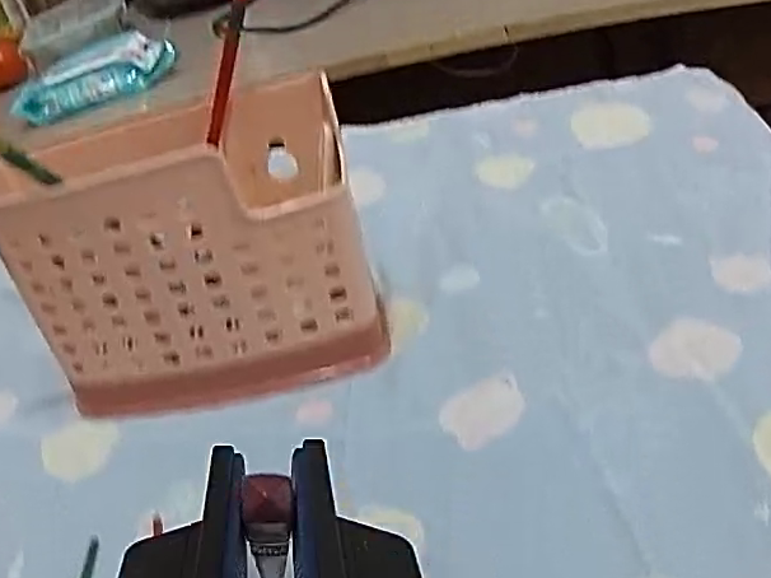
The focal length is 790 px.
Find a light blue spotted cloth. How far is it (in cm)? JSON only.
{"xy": [658, 418], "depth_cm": 32.3}
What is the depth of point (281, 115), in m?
0.405
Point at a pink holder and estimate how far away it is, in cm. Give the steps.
Position in the image: (185, 274)
Edge pixels: (24, 299), (355, 214)
Size in pixels = √((355 - 24)² + (299 - 214)²) = 342 px
Real size ≈ 18.0 cm
Distance = focal length · real size / size in pixels = 790 · 18.0 / 342 = 41.6 cm
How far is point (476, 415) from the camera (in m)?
0.363
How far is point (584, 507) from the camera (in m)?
0.302
